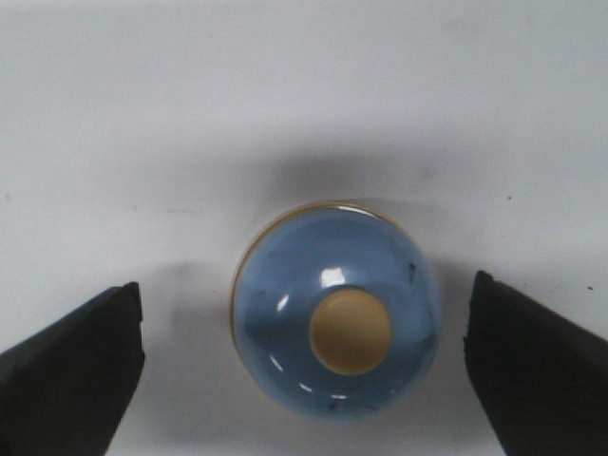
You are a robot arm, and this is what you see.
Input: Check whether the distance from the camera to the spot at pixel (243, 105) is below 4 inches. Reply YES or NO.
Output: NO
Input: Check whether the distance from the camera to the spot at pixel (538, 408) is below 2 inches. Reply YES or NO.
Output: NO
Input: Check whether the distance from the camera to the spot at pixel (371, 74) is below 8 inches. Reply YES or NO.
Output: YES
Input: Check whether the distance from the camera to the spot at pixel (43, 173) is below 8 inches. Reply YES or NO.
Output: YES
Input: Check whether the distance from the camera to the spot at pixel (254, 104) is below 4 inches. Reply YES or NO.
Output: NO
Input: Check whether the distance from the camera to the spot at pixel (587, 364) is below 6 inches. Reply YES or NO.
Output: YES
